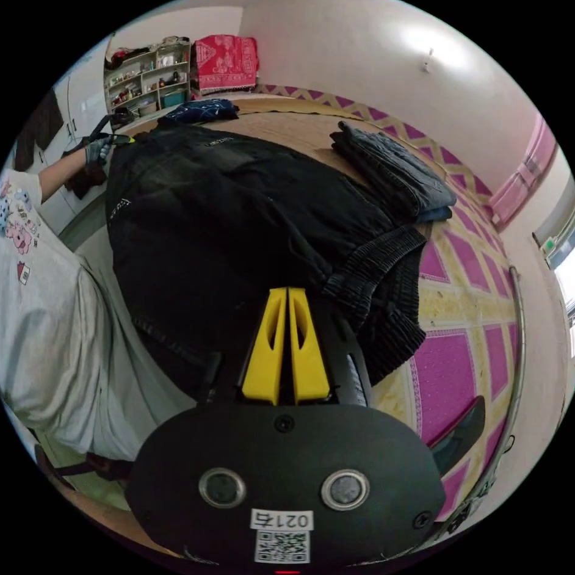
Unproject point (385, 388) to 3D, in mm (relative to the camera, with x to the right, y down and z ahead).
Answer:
(116, 120, 163)

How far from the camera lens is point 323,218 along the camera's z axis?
0.233 metres

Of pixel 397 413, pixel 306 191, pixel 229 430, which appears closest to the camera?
pixel 229 430

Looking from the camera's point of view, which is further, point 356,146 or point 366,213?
point 356,146

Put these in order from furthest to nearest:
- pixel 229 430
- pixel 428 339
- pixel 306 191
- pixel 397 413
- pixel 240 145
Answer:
pixel 240 145
pixel 306 191
pixel 428 339
pixel 397 413
pixel 229 430

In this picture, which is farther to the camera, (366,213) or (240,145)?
(240,145)

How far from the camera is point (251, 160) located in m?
0.306

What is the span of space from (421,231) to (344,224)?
235 millimetres

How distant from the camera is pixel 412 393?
0.161m

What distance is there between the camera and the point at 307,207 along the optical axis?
241mm

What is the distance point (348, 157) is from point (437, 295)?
0.417 meters

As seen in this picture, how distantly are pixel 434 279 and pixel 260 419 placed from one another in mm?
361

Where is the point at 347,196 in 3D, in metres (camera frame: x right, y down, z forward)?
(0.107, -0.163, 0.273)

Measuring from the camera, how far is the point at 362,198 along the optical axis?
27.9 cm

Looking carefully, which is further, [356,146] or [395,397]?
[356,146]

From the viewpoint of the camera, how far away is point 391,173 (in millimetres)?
291

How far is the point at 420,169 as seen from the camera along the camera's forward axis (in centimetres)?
33.3

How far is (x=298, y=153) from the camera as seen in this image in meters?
0.355

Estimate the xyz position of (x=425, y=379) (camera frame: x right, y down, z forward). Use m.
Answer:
(0.192, 0.128, 0.170)

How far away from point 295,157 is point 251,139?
0.186 m

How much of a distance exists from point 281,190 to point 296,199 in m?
0.033

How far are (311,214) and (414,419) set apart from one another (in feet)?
1.049

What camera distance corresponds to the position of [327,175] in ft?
1.003
